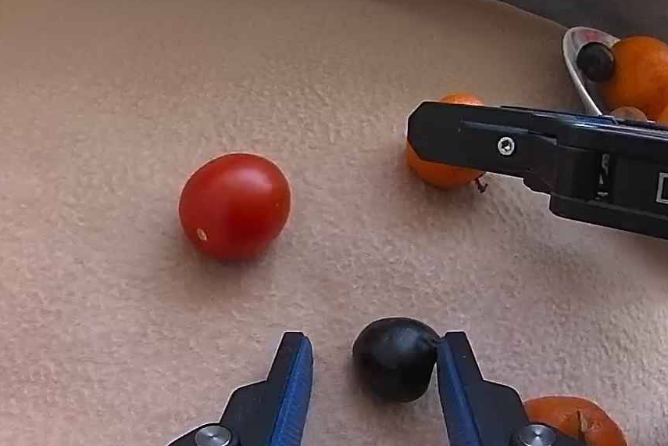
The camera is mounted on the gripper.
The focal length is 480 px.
Prompt: I'm curious how wide the red tomato is.
Response: 3 centimetres

Prompt: How far would I have to move to get from the small dark fruit @ x=394, y=357 to the red tomato @ x=234, y=207 in a straight line?
Response: 6 centimetres

